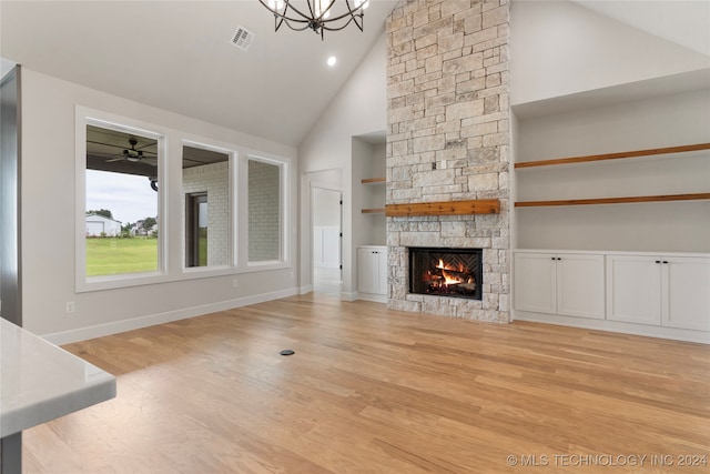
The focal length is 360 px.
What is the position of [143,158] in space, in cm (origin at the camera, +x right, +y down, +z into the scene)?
(-274, -102, 465)

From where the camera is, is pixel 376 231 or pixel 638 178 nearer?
pixel 638 178

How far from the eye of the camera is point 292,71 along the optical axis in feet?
17.4

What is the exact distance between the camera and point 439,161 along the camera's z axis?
16.3 feet

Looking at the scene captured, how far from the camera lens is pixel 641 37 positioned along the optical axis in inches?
150

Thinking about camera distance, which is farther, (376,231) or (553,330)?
(376,231)

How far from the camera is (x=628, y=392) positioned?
8.36ft

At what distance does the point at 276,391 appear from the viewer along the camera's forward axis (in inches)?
101

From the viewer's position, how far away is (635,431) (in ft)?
6.79

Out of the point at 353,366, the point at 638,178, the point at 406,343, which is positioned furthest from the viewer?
the point at 638,178

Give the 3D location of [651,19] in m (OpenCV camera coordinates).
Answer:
(2.92, -2.14, 3.54)

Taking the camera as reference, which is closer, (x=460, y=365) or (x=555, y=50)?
(x=460, y=365)

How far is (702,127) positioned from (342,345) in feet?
15.4

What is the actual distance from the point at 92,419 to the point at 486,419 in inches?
95.0

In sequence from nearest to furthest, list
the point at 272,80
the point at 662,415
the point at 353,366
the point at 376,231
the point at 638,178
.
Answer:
1. the point at 662,415
2. the point at 353,366
3. the point at 638,178
4. the point at 272,80
5. the point at 376,231

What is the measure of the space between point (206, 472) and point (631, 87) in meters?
5.21

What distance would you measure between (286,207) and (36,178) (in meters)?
3.49

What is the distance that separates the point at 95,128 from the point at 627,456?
545cm

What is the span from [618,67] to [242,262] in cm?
544

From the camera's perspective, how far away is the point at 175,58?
13.8 ft

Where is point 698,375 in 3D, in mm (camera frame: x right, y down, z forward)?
(2712, 1095, 2836)

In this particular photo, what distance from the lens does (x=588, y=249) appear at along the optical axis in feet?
15.3

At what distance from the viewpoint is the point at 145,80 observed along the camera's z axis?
13.8 feet
